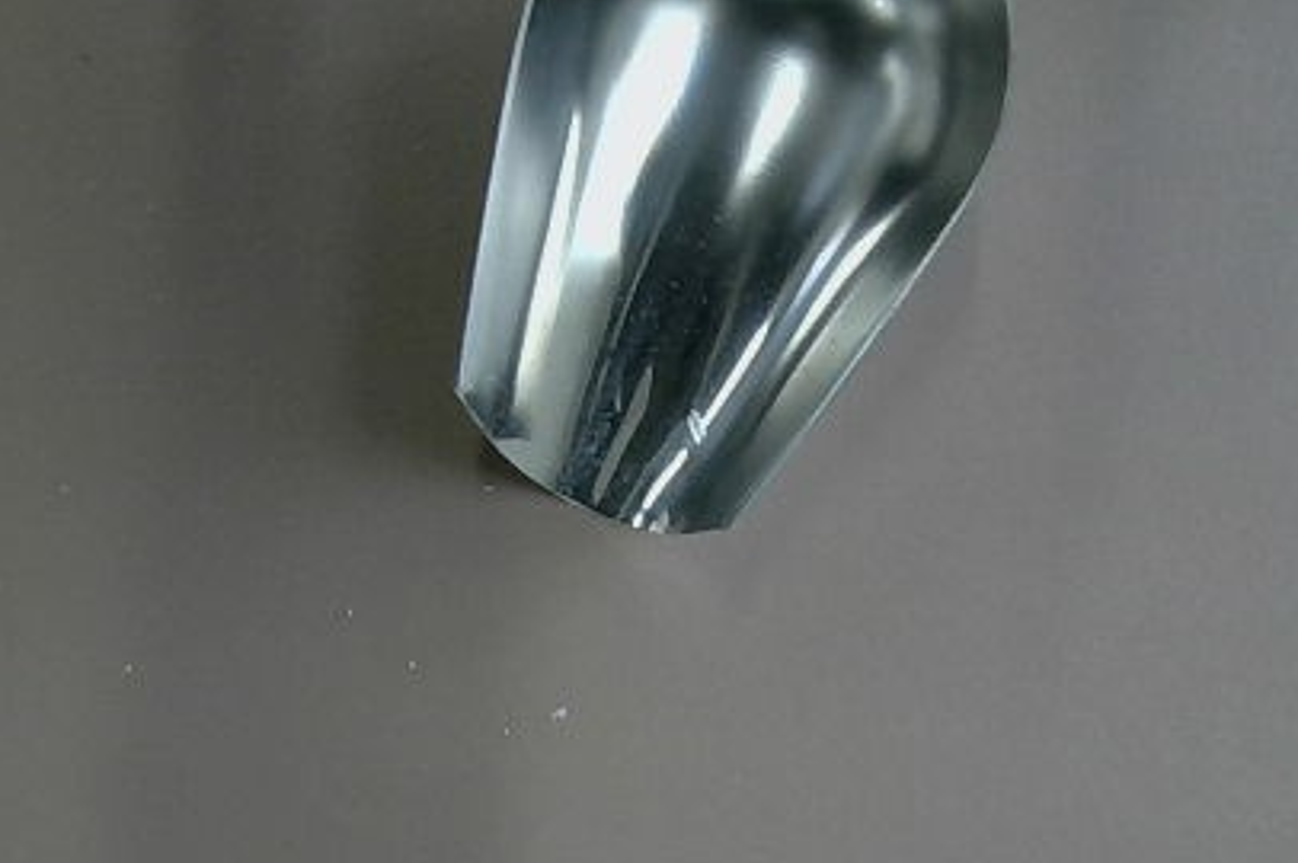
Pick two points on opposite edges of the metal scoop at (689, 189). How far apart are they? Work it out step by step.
Physical span ≈ 9.2 cm
Endpoints: (494, 151), (942, 240)
Span in the image = √((942 − 494)² + (240 − 151)²) = 457 px
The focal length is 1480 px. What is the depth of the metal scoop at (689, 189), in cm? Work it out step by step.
Depth = focal length × physical span / span in the image = 1480 × 9.2 / 457 = 29.8 cm
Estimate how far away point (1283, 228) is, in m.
0.329
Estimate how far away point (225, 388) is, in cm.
34.1
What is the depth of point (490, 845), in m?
0.349
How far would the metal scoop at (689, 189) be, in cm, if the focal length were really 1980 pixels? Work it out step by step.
Depth = focal length × physical span / span in the image = 1980 × 9.2 / 457 = 39.9 cm
